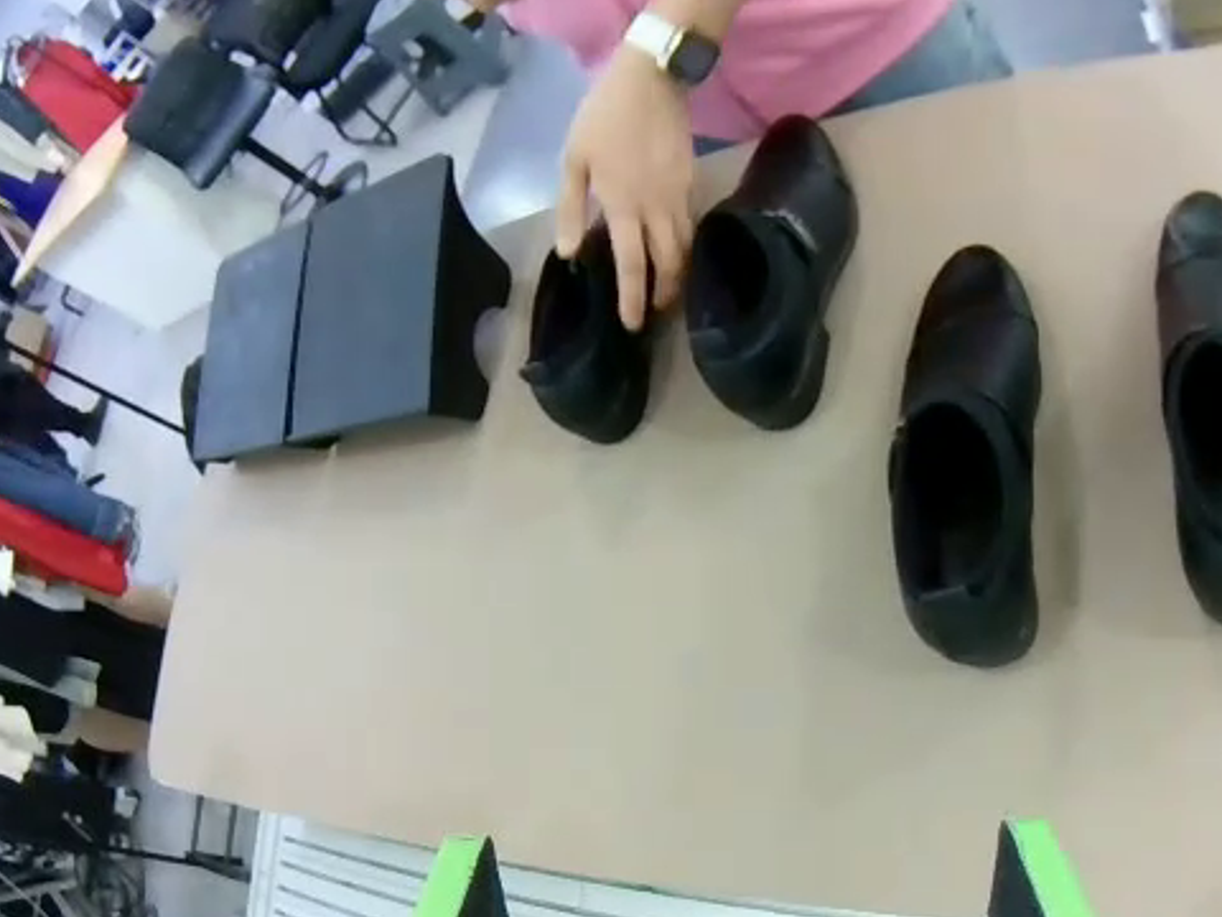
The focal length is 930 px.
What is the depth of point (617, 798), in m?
0.609
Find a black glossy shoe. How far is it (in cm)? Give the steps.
Pixel: (968, 477)
Endpoints: (892, 454), (1032, 456)
Size in pixels = √((1032 - 892)² + (456 - 454)²) = 140 px
True size ≈ 7.3 cm
Distance from the camera = focal length × true size / size in pixels = 930 × 7.3 / 140 = 48.5 cm
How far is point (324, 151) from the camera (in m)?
3.149
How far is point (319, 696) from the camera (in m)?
0.805
